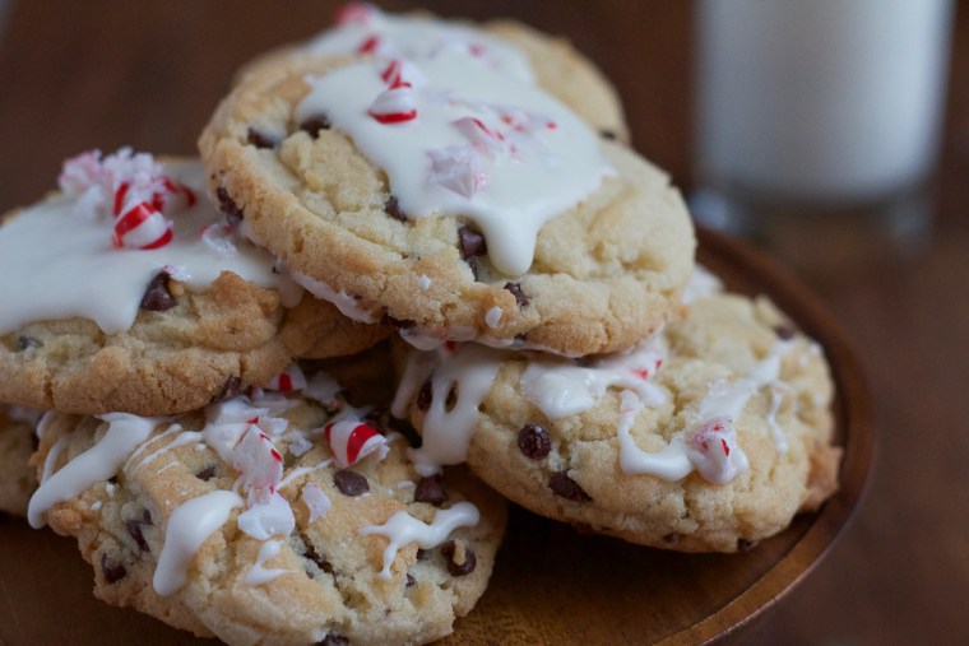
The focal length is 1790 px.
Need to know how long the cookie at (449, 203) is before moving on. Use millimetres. 81 millimetres
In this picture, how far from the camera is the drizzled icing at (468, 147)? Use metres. 0.291 metres
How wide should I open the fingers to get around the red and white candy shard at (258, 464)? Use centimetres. 0.7 centimetres
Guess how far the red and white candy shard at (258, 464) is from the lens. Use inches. 10.8 inches
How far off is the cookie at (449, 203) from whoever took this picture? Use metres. 0.283 metres
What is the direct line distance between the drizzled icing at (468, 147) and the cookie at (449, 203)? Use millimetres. 12 millimetres
